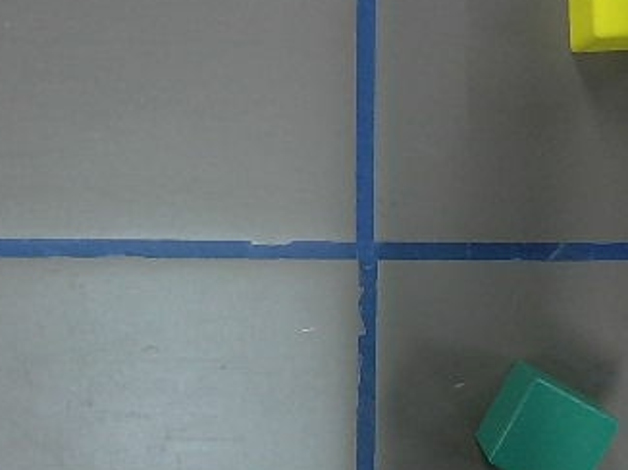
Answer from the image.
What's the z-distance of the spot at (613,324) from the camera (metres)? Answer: 0.482 m
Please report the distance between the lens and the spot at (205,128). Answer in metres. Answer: 0.483 m
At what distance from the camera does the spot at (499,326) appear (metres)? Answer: 0.484 m
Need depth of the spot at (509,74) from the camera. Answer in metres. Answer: 0.477 m
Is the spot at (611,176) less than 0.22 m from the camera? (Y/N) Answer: N
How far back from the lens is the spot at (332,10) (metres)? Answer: 0.478 m
